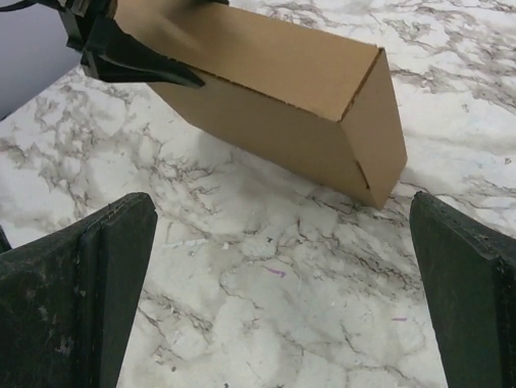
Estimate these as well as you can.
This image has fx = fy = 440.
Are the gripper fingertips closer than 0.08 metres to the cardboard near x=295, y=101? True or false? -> false
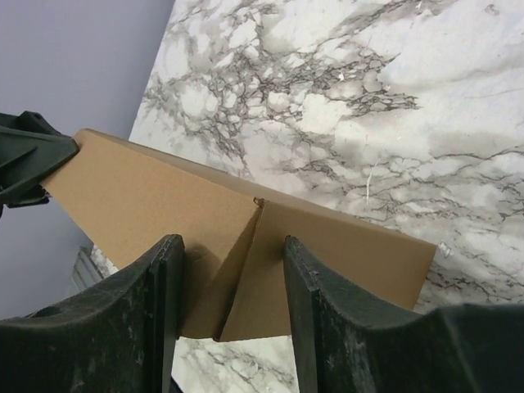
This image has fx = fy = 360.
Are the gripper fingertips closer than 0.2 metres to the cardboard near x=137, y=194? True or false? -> true
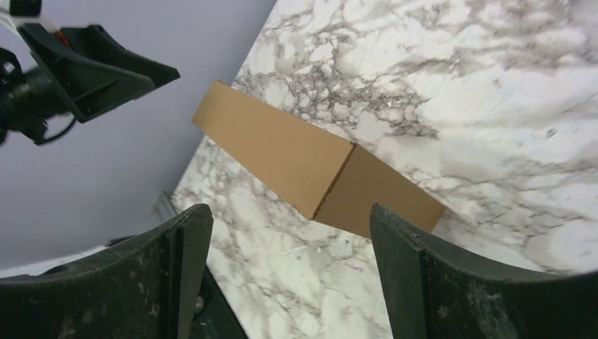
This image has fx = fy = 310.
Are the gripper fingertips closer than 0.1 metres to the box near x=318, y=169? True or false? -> true
